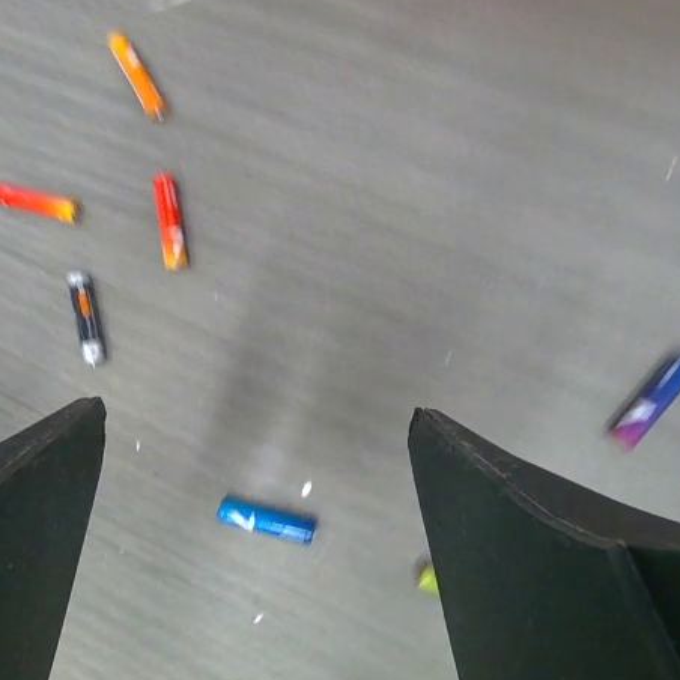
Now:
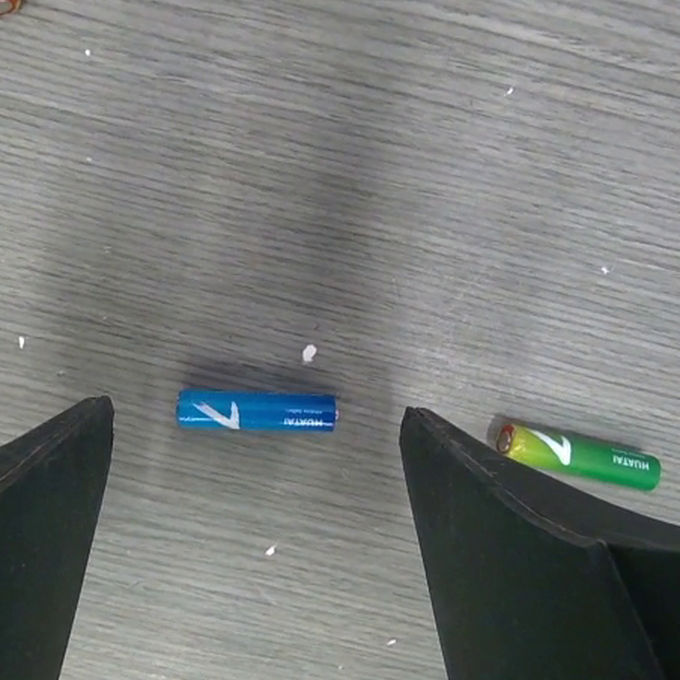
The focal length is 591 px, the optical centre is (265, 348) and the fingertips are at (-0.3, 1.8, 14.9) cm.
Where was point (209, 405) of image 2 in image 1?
[238, 510]
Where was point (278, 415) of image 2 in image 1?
[278, 527]
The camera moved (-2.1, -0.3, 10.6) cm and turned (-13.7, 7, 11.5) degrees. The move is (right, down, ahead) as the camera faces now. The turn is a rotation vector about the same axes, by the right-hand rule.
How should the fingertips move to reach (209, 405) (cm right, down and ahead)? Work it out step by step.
Match in image 1: (238, 510)
Lens distortion: small
Corrected for the turn = (238, 510) rotated by (13.7, -7, -11.5) degrees = (186, 376)
Disparity in y = 376 − 405 = -29 px
Pixels from centre = 376 − 348 = 28 px
Depth = (focal length × move down − pixels from centre × move ahead) / disparity = (591 × (-0.3) − 28 × 10.6) / (-29) = (-177.3 − 296.8) / (-29) = -474.1 / (-29) = 16.3 cm
Right of the camera = (x − centre x) × depth / focal length = (209 − 265) × 16.3 / 591 = -1.5 cm
Down from the camera = (y − centre y) × depth / focal length = (405 − 348) × 16.3 / 591 = 1.6 cm
Offset = (right, down, depth) − fingertips = (-1.5, 1.6, 16.3) − (-0.3, 1.8, 14.9) = (-1.2, -0.2, 1.4) cm
Is that point where the fingertips would close? maybe
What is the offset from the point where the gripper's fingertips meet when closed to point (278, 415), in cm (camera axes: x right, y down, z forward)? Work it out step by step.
Match in image 1: (278, 527)
Lens distortion: small
Corrected for the turn = (278, 527) rotated by (13.7, -7, -11.5) degrees = (227, 383)
Disparity in x = 227 − 278 = -51 px
Pixels from centre = 227 − 265 = -38 px
Depth = (focal length × move right − pixels from centre × move ahead) / disparity = (591 × (-2.1) − (-38) × 10.6) / (-51) = (-1241.1 − (-402.8)) / (-51) = -838.3 / (-51) = 16.4 cm
Right of the camera = (x − centre x) × depth / focal length = (278 − 265) × 16.4 / 591 = 0.4 cm
Down from the camera = (y − centre y) × depth / focal length = (415 − 348) × 16.4 / 591 = 1.9 cm
Offset = (right, down, depth) − fingertips = (0.4, 1.9, 16.4) − (-0.3, 1.8, 14.9) = (0.7, 0.1, 1.5) cm
Is that point where the fingertips would close? maybe
